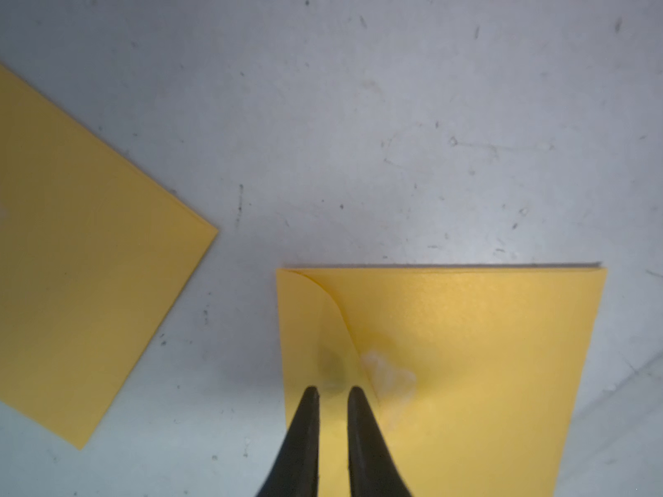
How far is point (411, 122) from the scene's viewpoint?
83mm

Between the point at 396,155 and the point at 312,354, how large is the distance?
0.071 m

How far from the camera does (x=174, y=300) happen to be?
0.331 ft

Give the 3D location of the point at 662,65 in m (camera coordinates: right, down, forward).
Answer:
(0.093, -0.048, 0.076)

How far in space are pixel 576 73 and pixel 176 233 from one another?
13.0 centimetres

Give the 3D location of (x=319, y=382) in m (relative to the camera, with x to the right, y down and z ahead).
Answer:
(-0.005, 0.047, 0.106)

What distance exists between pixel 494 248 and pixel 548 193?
22 millimetres

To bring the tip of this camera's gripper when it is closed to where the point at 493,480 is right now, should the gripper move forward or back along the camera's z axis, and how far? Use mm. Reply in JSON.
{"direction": "forward", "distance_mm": 19}

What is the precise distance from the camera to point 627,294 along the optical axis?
9.3 cm

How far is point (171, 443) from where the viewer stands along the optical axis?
0.387 ft

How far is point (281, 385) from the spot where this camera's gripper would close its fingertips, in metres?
0.025

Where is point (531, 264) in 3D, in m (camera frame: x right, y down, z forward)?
(0.067, 0.005, 0.092)

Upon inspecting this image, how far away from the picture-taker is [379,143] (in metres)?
0.085

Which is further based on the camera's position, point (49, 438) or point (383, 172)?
point (49, 438)

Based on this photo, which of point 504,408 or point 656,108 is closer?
point 656,108

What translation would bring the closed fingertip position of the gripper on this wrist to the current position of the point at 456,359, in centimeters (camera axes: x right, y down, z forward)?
(4.4, -1.1, 0.6)

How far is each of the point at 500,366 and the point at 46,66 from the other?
0.570 feet

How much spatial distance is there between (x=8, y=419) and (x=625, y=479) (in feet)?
0.834

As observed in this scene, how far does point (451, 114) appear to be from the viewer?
0.082 m

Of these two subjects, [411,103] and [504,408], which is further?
[504,408]

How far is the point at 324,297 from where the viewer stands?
9.8cm

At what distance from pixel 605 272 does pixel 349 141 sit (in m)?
0.094

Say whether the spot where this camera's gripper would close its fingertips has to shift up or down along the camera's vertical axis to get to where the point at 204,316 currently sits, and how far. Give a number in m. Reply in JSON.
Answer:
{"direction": "up", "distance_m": 0.026}

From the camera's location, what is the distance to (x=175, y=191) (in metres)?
0.091

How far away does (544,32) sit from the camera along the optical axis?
7.6 cm
